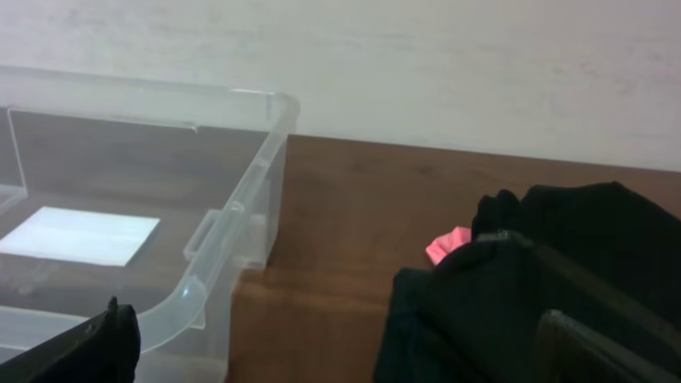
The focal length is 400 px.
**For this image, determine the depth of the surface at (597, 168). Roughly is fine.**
About 61 centimeters from the camera.

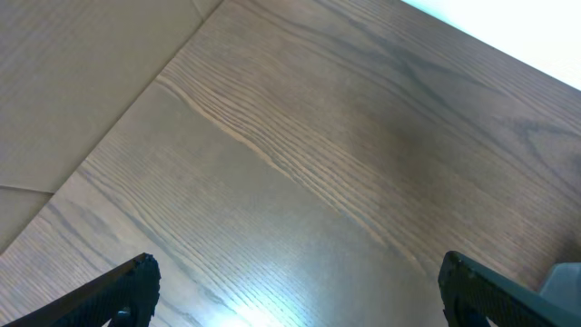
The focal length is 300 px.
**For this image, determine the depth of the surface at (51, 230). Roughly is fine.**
About 45 centimeters from the camera.

